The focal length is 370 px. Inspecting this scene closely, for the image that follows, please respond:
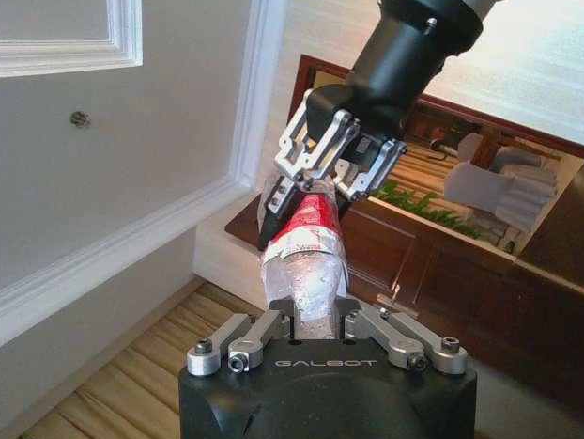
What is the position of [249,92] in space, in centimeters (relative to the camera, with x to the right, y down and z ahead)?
(-27.7, -82.4, 240.6)

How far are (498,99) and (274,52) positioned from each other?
126.9cm

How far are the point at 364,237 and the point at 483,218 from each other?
708 millimetres

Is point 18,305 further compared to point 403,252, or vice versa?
point 403,252

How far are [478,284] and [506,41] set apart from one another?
1.222 m

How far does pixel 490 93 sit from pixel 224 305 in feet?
7.296

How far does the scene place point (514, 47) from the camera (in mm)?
1642

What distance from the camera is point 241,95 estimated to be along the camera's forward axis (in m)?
2.412

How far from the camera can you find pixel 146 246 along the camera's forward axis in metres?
2.103

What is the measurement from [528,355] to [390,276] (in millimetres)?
759

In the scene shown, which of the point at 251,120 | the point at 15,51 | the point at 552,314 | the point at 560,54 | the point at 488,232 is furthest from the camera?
the point at 251,120

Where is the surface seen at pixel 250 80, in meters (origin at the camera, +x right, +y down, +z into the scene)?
(-0.266, -0.889, 2.365)

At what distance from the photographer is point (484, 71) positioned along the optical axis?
5.745ft

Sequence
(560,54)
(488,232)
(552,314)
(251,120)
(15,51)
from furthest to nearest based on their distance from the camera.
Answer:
(251,120)
(488,232)
(552,314)
(560,54)
(15,51)

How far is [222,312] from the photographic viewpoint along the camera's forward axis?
2837 millimetres

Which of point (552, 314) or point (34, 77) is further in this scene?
point (552, 314)

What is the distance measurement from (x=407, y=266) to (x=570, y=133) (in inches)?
39.41

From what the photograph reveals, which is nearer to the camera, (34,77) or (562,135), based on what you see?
(34,77)

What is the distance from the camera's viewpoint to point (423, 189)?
7.349ft

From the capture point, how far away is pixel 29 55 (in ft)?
4.400

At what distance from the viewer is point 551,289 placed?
197.1 centimetres

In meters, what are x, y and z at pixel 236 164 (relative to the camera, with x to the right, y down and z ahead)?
(-0.410, -0.408, 2.731)

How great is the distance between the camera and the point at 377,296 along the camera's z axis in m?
2.012
